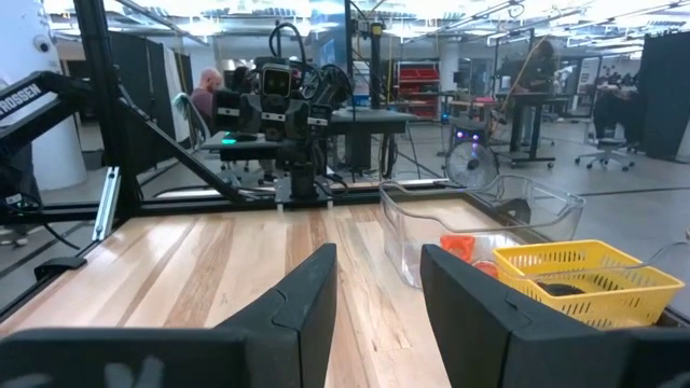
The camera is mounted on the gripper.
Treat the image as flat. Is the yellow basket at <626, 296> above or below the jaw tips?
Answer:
The yellow basket at <626, 296> appears below the jaw tips in the image.
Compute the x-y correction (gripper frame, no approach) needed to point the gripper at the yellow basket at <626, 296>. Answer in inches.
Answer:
Move 10.5 in to the right and 6.2 in down.
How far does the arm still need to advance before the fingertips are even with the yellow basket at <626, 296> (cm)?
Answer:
19.1 cm forward.
